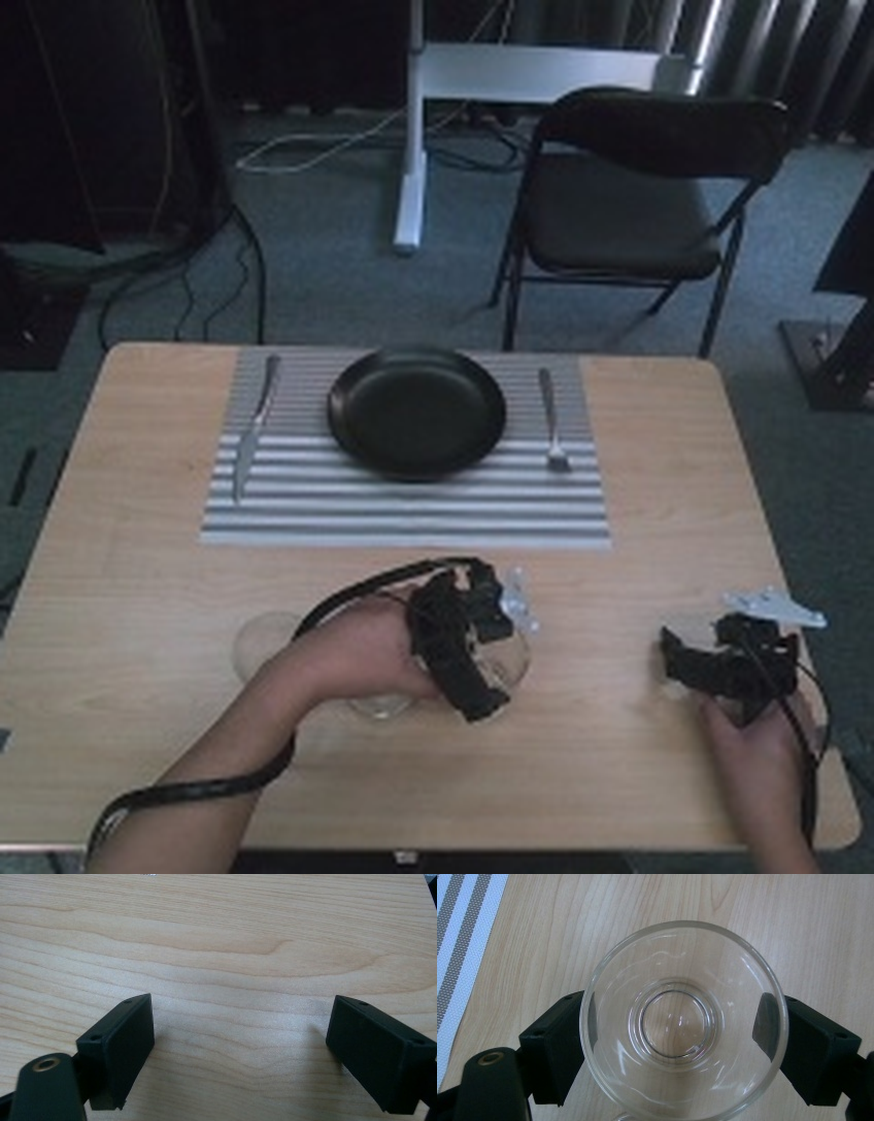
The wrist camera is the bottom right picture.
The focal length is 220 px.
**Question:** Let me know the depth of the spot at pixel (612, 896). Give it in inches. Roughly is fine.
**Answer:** 7

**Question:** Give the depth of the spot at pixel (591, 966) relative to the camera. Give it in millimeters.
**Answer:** 171

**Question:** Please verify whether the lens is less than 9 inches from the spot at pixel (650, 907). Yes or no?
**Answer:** Yes.

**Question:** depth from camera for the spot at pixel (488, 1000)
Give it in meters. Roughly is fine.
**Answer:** 0.17

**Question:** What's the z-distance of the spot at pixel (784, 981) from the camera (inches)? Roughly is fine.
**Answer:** 6

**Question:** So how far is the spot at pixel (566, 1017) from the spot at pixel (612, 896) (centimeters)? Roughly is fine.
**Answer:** 13

